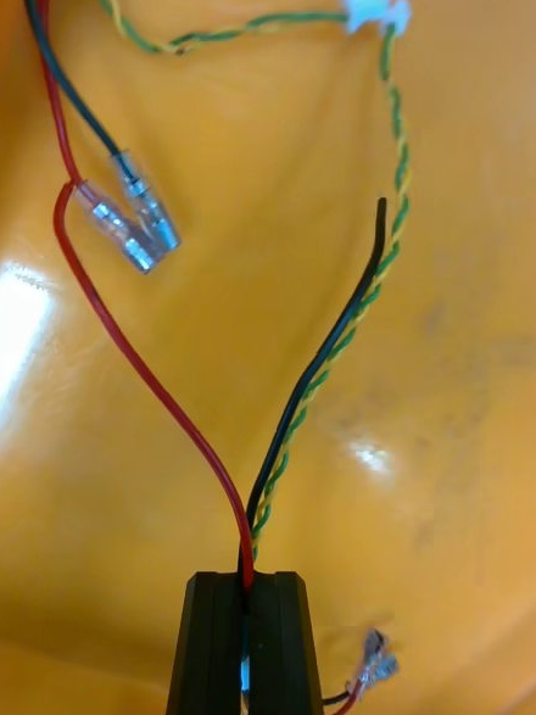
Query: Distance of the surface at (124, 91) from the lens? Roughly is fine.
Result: about 4 in
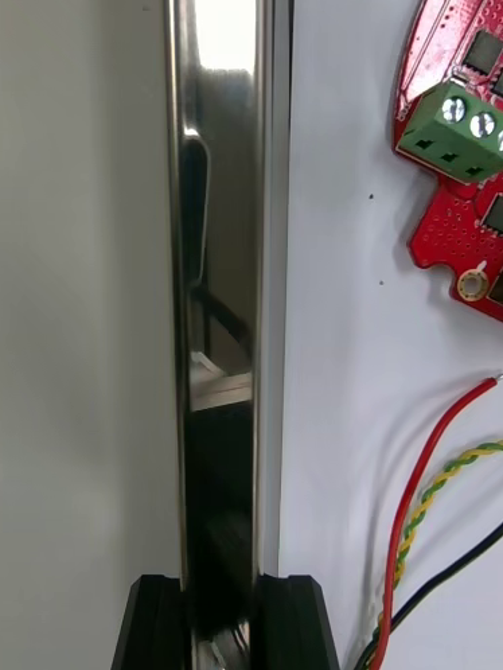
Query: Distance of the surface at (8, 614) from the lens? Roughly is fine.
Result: about 5 in
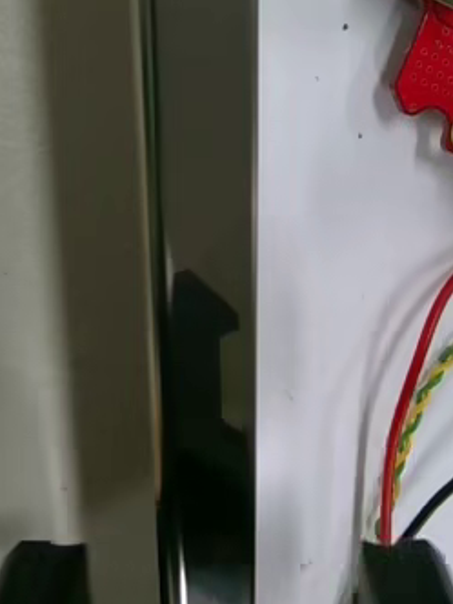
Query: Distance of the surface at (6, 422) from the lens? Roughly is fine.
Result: about 4 in
